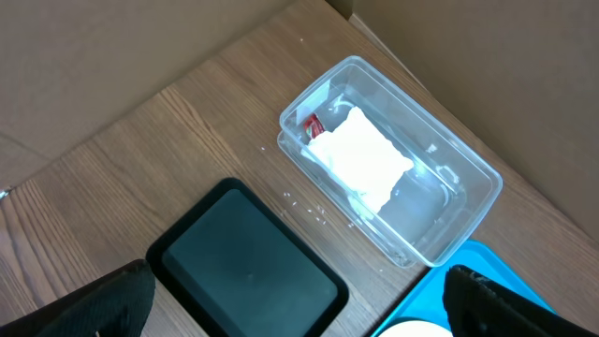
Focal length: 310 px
Input: Depth estimate for the spot at [224, 206], please.
Output: 51.4 cm
Input: Which one's further back, the spot at [114, 132] or the spot at [544, 110]?
Output: The spot at [114, 132]
Input: Depth-wise, the spot at [317, 22] or the spot at [562, 84]: which comes first?
Output: The spot at [562, 84]
Input: Could you estimate how far the spot at [334, 322] is from the camera?
Output: 47.1 cm
